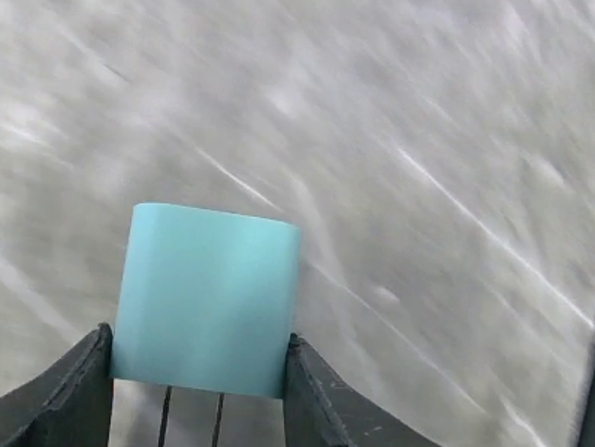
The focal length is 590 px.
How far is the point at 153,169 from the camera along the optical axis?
0.199 meters

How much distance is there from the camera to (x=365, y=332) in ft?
0.637

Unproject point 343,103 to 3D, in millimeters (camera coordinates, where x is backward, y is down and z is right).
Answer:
(-223, -43, 16)

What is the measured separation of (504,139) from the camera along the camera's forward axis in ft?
0.756

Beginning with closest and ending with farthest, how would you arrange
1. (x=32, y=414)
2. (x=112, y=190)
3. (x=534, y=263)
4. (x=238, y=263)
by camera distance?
1. (x=32, y=414)
2. (x=238, y=263)
3. (x=112, y=190)
4. (x=534, y=263)

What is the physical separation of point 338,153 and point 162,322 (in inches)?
4.31

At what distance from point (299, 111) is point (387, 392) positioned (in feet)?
0.338

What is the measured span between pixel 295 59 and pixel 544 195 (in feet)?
0.341

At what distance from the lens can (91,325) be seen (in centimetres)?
17.7

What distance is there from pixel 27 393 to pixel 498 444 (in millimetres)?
153

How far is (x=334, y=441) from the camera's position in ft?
0.273

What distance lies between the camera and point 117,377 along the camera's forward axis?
0.403ft

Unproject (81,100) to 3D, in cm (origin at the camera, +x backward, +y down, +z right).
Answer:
(-20.3, -4.3, -7.6)

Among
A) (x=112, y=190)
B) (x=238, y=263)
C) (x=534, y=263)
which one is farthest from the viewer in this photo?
(x=534, y=263)

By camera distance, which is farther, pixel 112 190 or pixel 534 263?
pixel 534 263

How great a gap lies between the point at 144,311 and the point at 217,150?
0.092 metres

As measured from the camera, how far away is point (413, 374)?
193 millimetres

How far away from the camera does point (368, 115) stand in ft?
0.731

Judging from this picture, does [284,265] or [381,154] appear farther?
[381,154]

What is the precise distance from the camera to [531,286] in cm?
21.2

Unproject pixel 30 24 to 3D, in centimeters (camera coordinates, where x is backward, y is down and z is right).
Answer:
(-20.9, -7.3, -9.7)

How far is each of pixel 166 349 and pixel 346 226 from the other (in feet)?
0.316

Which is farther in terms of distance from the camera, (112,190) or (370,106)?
(370,106)
